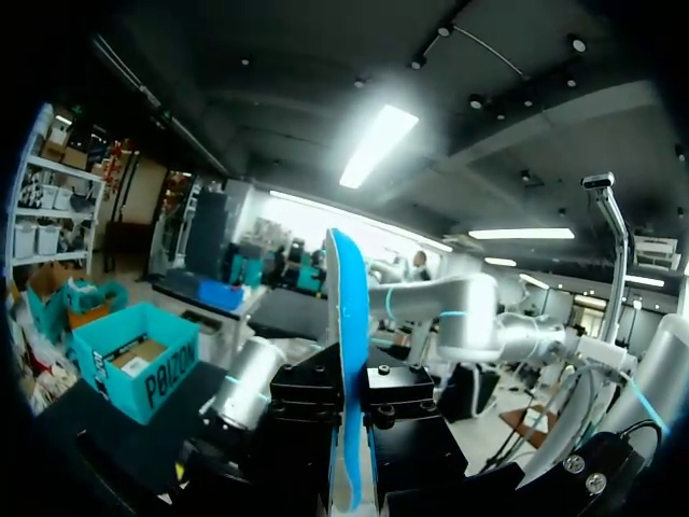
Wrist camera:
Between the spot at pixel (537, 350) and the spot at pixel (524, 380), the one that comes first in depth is the spot at pixel (537, 350).
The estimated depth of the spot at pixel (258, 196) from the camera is 5.80m.
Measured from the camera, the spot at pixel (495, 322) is 0.39m away.
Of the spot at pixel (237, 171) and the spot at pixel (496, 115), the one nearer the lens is the spot at pixel (496, 115).
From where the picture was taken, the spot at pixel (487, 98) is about 1.62m away.
